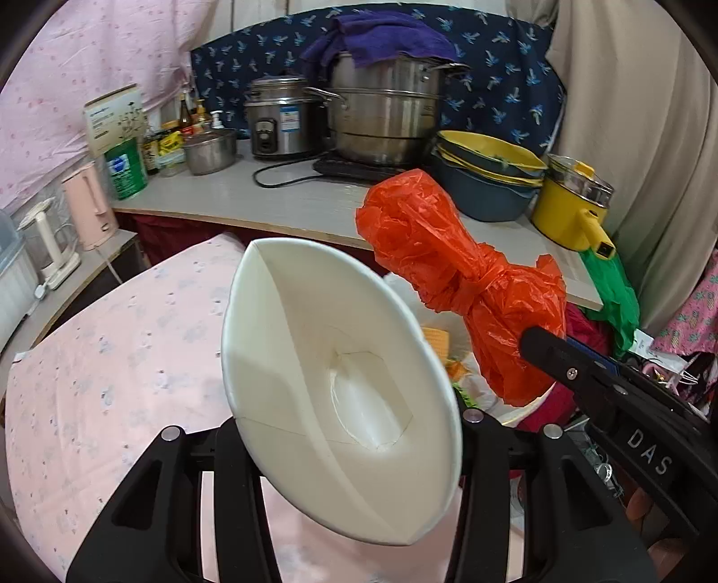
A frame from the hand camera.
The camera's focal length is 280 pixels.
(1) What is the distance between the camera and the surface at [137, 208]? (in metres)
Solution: Maybe 0.55 metres.
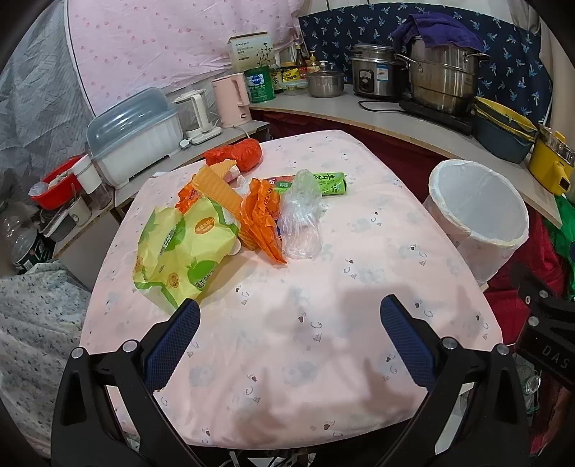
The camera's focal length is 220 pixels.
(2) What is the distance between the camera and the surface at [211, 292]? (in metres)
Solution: Maybe 0.29 metres.
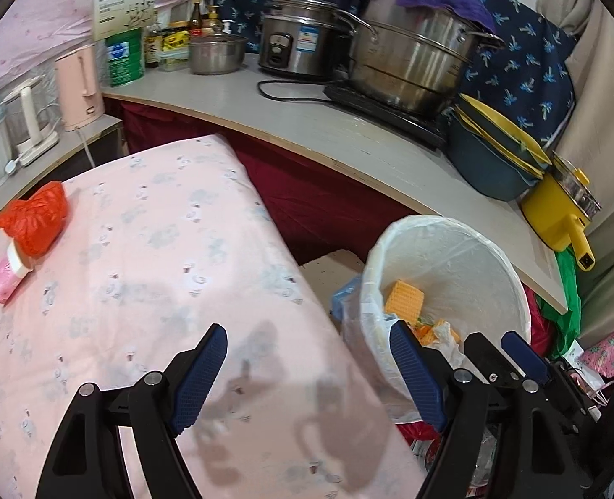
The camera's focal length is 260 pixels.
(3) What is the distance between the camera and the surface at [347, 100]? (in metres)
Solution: Maybe 0.47 metres.
